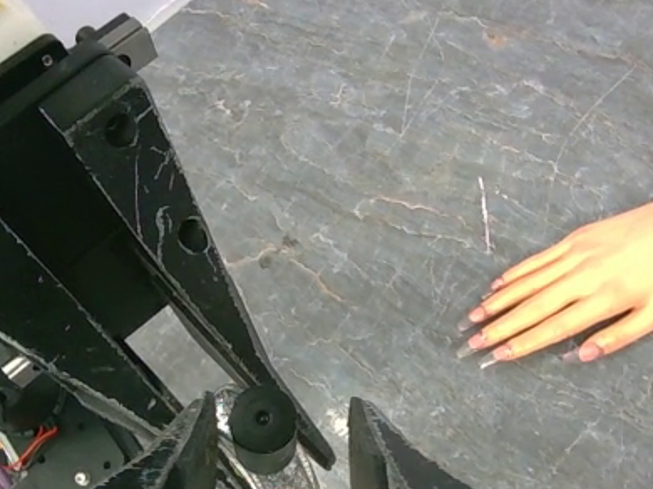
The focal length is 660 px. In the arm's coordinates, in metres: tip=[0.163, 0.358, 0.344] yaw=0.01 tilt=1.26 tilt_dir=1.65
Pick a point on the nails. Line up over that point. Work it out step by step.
Nails: at (476, 315)
Going straight down, the gripper lands at: (283, 414)
Error right in the image ≈ 0.070 m
Error up in the image ≈ 0.142 m
Image right, in the arm's axes = (cos(yaw), sin(yaw)) = (cos(0.01), sin(0.01)) = (1.000, 0.010)
Image up, in the arm's axes = (-sin(yaw), cos(yaw)) = (-0.010, 1.000)
Move = error right × image right + error up × image up = 0.070 × (1.000, 0.010) + 0.142 × (-0.010, 1.000) = (0.069, 0.143) m
New position = tip + move = (0.163, 0.358) + (0.069, 0.143) = (0.232, 0.501) m
Length of the move = √(0.069² + 0.143²) = 0.159 m
Lined up to begin with (within 0.02 m)? 0.159 ≥ 0.02, so no
